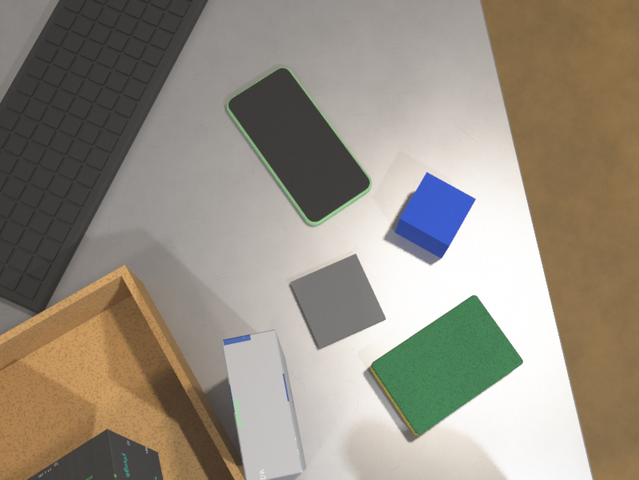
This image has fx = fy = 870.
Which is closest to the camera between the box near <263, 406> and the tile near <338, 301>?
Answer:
the box
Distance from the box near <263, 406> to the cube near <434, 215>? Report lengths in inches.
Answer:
10.2 in
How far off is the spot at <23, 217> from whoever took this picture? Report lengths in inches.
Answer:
31.3 in
